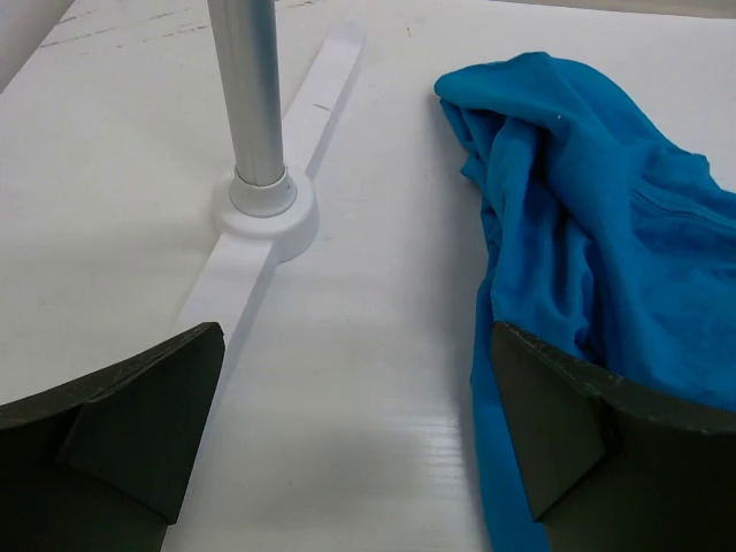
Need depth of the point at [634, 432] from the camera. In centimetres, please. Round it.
7
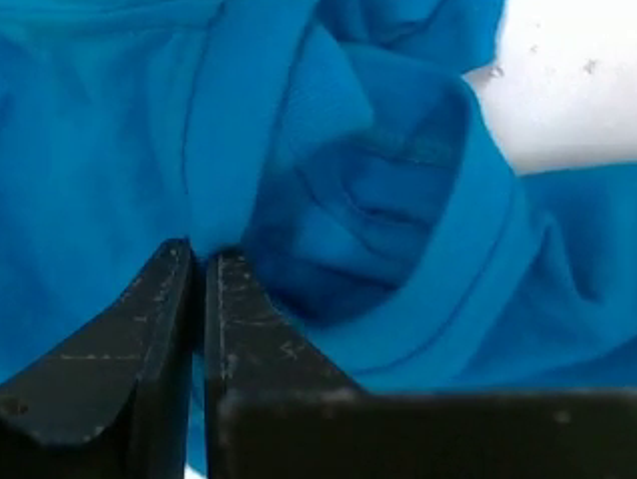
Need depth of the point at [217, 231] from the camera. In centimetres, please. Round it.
14
